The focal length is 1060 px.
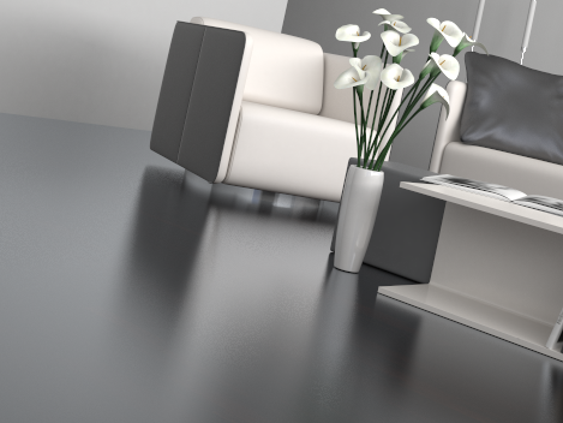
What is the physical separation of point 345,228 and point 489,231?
42 centimetres

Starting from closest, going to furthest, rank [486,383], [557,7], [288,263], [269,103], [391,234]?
[486,383] → [288,263] → [391,234] → [269,103] → [557,7]

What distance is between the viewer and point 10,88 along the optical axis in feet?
18.2

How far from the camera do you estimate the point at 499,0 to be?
7.57m

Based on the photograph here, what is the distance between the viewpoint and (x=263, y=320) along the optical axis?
8.05 ft

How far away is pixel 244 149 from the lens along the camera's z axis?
13.7 feet

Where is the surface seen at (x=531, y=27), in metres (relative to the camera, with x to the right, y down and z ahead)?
(1.68, -1.23, 7.09)

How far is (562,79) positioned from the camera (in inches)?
203

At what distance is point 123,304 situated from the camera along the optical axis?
231cm

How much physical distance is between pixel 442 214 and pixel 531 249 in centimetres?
32

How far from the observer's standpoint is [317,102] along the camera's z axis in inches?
193

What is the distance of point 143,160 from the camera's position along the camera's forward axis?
4864 millimetres

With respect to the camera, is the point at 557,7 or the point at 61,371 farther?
the point at 557,7

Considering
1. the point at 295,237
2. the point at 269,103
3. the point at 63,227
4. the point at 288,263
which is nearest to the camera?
the point at 63,227

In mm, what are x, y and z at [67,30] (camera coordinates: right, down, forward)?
(-1178, -982, 5720)

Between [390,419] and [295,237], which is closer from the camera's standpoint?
[390,419]

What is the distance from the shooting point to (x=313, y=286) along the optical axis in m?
2.94

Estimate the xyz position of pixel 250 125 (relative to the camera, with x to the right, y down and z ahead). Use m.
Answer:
(-0.12, -0.33, 4.17)

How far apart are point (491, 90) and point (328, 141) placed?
1.09 m

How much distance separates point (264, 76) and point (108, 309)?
8.80ft

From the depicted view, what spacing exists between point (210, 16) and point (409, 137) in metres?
2.18

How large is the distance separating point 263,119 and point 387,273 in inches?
41.0

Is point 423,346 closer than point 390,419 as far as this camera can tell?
No
